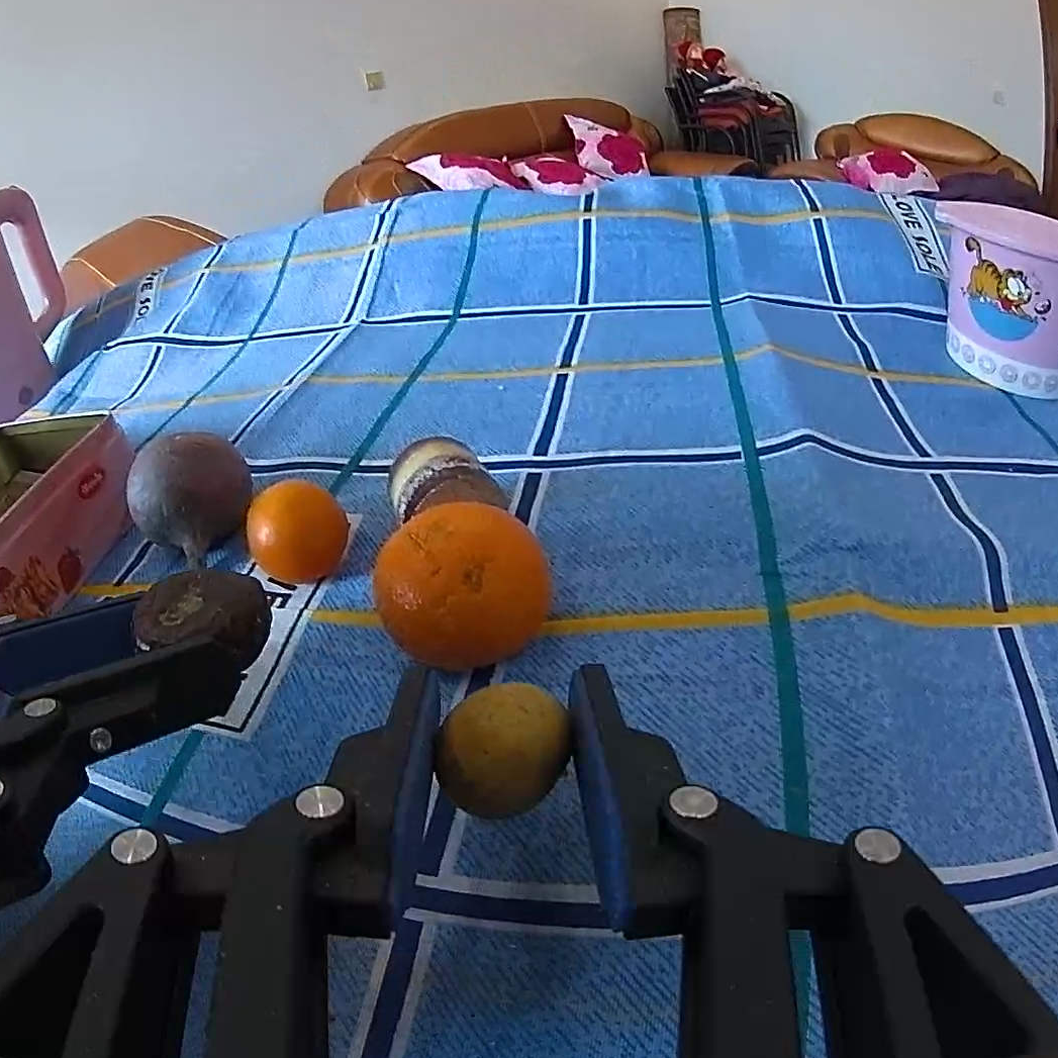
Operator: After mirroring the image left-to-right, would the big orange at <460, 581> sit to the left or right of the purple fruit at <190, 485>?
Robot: Left
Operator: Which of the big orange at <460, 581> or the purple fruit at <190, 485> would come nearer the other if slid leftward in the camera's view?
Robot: The big orange
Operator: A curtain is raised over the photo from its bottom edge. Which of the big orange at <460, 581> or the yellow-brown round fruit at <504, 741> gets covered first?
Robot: The yellow-brown round fruit
